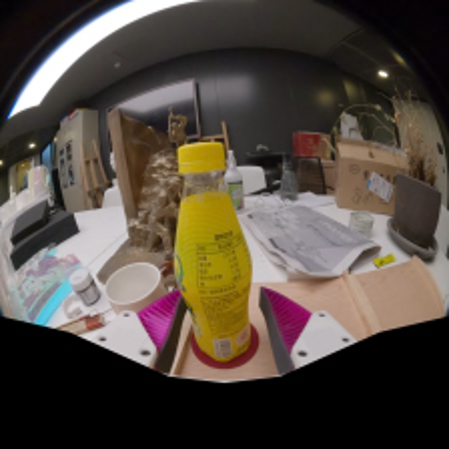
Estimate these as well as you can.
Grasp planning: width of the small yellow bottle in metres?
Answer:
0.052m
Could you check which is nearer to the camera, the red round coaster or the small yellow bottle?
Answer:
The small yellow bottle
